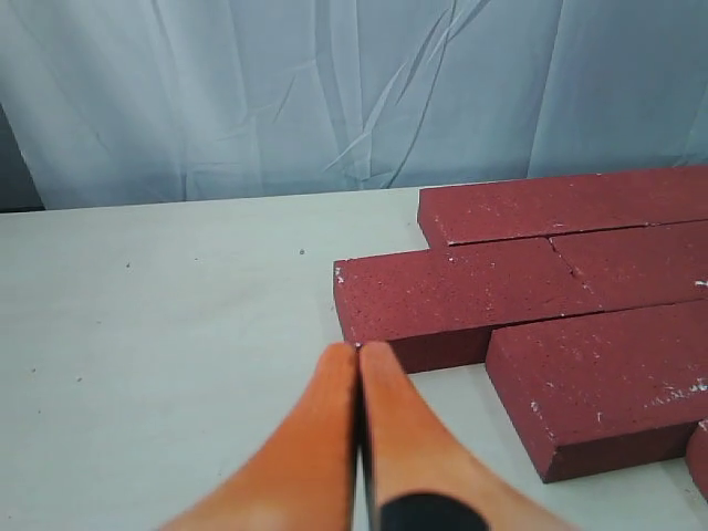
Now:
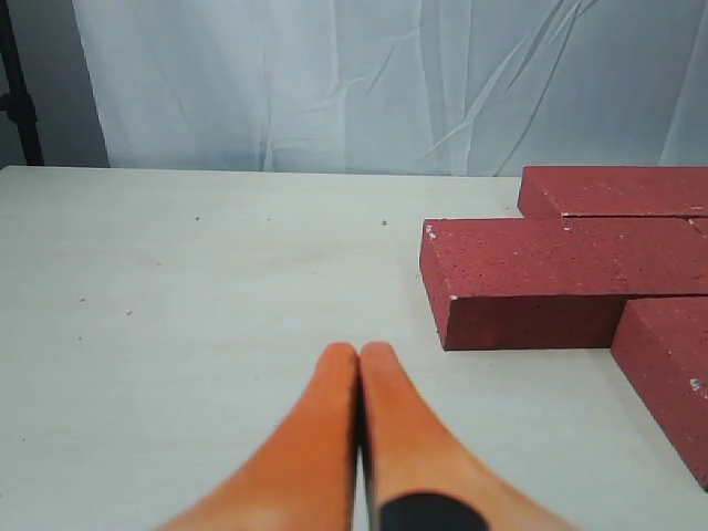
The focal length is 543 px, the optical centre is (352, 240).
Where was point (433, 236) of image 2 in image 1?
[341, 279]
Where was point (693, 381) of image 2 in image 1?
[533, 404]
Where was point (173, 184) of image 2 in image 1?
[99, 225]
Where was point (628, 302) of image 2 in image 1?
[493, 332]
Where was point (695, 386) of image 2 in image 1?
[534, 408]
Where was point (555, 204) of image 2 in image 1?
[444, 231]
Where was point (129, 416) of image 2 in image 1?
[96, 482]
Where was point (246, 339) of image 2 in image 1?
[187, 393]
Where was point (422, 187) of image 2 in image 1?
[334, 206]
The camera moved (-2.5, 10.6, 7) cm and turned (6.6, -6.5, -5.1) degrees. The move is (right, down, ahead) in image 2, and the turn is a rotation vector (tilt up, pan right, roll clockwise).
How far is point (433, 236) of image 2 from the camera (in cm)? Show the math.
In image 1: (341, 279)
Lens distortion: small
Corrected for the turn = (341, 279) rotated by (-6.6, 6.5, 5.1) degrees = (397, 345)
Disparity in y = 345 - 236 = 109 px
Pixels from centre = 345 - 240 = 105 px
Depth = (focal length * move down - pixels from centre * move ahead) / disparity = (543 * 10.6 - 105 * 7) / 109 = (5755.8 - 735) / 109 = 5020.8 / 109 = 46.1 cm
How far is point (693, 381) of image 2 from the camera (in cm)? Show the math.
In image 1: (533, 404)
Lens distortion: small
Corrected for the turn = (533, 404) rotated by (-6.6, 6.5, 5.1) degrees = (595, 505)
Disparity in y = 505 - 381 = 124 px
Pixels from centre = 505 - 240 = 265 px
Depth = (focal length * move down - pixels from centre * move ahead) / disparity = (543 * 10.6 - 265 * 7) / 124 = (5755.8 - 1855) / 124 = 3900.8 / 124 = 31.5 cm
